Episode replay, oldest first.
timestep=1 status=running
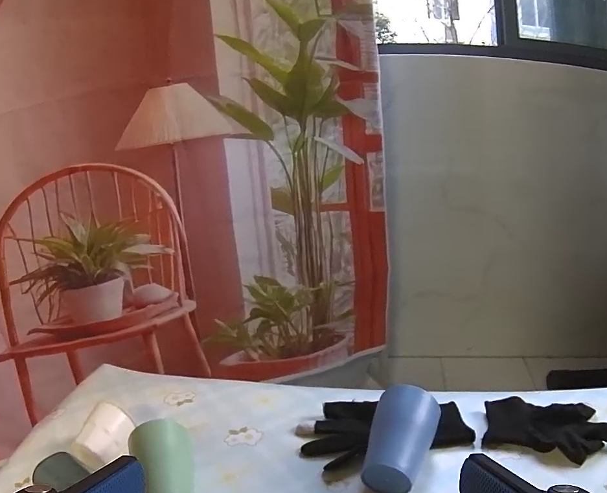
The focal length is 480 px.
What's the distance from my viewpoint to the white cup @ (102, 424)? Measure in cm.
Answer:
From the viewpoint of this photo, the white cup @ (102, 424) is 48.7 cm away.
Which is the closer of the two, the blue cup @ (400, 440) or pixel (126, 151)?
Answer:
Of pixel (126, 151) and the blue cup @ (400, 440), the one nearer the lens is the blue cup @ (400, 440).
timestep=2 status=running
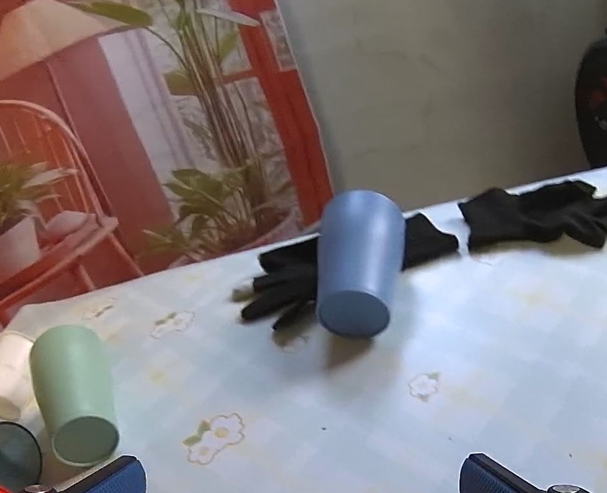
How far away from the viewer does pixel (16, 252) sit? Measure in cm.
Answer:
From the lens, pixel (16, 252) is about 79.5 cm away.
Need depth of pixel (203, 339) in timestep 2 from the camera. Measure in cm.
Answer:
Seen from the camera, pixel (203, 339) in timestep 2 lies at a depth of 40.1 cm.
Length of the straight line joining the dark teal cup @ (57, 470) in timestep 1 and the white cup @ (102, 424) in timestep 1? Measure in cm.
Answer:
The white cup @ (102, 424) in timestep 1 lies at a distance from the dark teal cup @ (57, 470) in timestep 1 of about 8.7 cm.
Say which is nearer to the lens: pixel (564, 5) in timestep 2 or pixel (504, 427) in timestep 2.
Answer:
Of pixel (564, 5) in timestep 2 and pixel (504, 427) in timestep 2, the shallower in depth is pixel (504, 427) in timestep 2.
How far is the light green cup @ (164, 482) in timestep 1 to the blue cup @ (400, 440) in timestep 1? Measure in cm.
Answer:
Measured point to point, the light green cup @ (164, 482) in timestep 1 and the blue cup @ (400, 440) in timestep 1 are 23.0 cm apart.
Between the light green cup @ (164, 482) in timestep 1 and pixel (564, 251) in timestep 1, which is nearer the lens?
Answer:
Pixel (564, 251) in timestep 1 and the light green cup @ (164, 482) in timestep 1 differ in depth, and the closer of them is the light green cup @ (164, 482) in timestep 1.
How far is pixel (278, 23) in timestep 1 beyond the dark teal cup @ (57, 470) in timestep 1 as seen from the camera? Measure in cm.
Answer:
Pixel (278, 23) in timestep 1 is farther from the camera than the dark teal cup @ (57, 470) in timestep 1 by 55.4 cm.
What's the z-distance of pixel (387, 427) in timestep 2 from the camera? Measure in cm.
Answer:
The camera depth at pixel (387, 427) in timestep 2 is 27.1 cm.
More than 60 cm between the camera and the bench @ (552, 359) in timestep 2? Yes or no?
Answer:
no
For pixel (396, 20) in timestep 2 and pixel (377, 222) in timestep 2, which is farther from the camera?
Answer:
Of pixel (396, 20) in timestep 2 and pixel (377, 222) in timestep 2, the one sitting further away is pixel (396, 20) in timestep 2.
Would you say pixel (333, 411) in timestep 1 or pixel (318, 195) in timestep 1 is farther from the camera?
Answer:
Between pixel (333, 411) in timestep 1 and pixel (318, 195) in timestep 1, the object deeper in the scene is pixel (318, 195) in timestep 1.
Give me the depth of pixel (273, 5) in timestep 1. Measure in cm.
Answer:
The range from the camera to pixel (273, 5) in timestep 1 is 94.6 cm.
